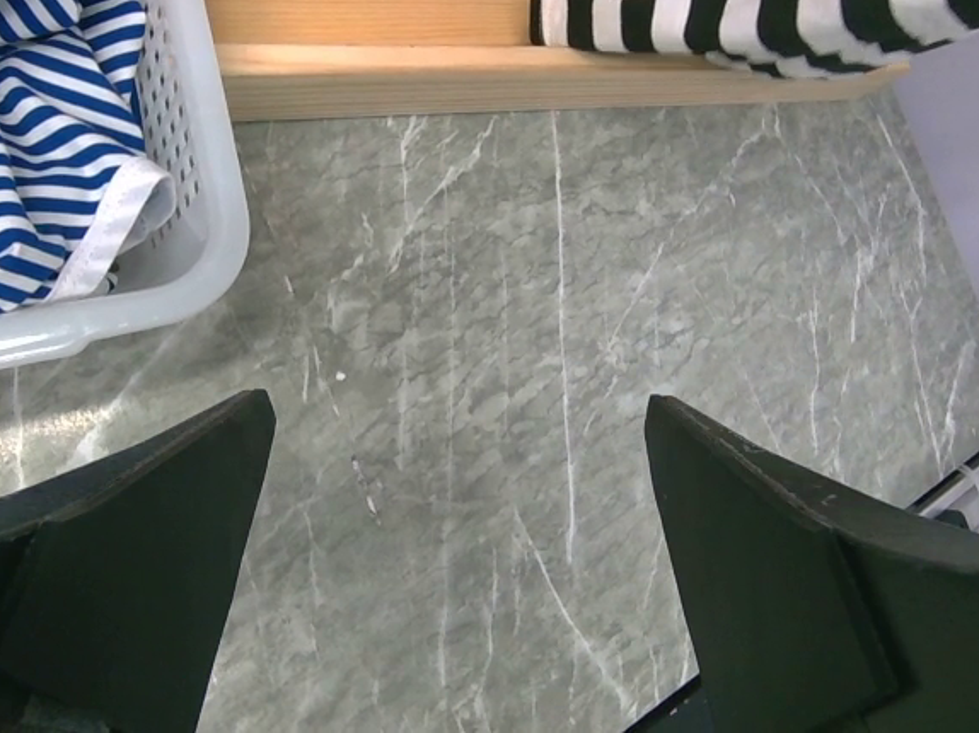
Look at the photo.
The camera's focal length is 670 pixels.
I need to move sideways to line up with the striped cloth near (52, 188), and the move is 149 mm to the left.
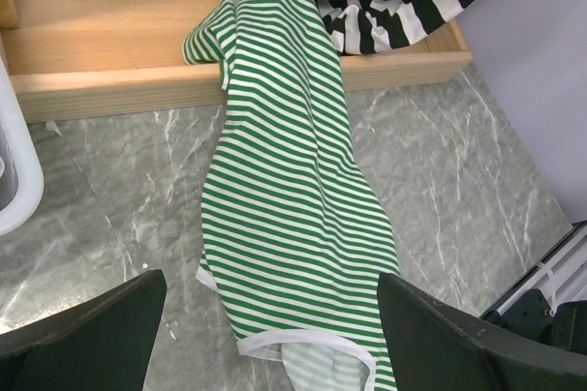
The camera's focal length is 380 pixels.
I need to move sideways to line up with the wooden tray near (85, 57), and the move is 200 mm to the left.
